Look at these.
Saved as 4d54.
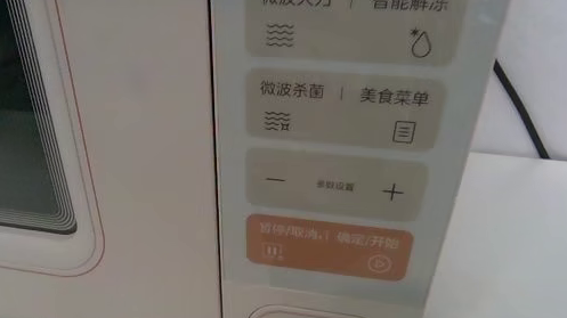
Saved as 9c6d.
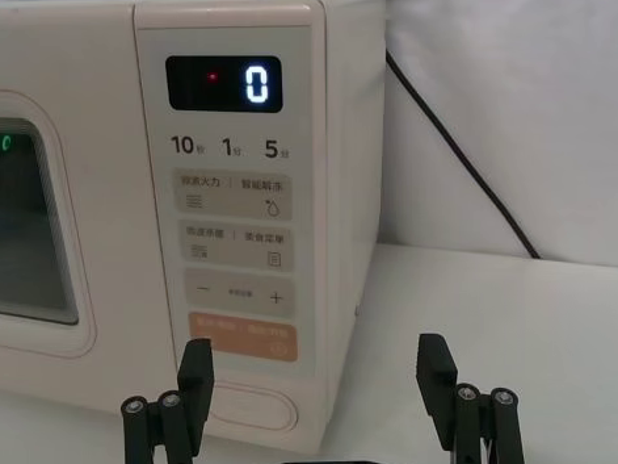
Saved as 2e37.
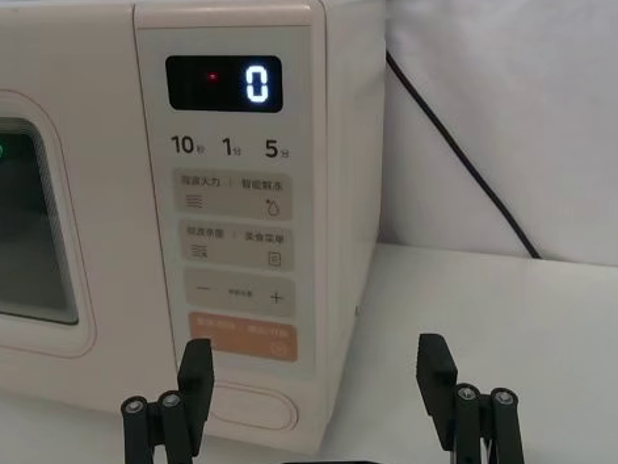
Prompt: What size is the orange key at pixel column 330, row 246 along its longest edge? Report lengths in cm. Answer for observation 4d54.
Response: 5.9 centimetres

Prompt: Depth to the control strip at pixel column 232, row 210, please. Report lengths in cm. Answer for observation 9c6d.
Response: 24.3 centimetres

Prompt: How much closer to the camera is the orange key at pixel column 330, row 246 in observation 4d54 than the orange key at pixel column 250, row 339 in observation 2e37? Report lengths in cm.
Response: 10.3 centimetres

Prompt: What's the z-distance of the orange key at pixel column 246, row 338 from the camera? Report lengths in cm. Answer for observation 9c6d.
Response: 26.7 centimetres

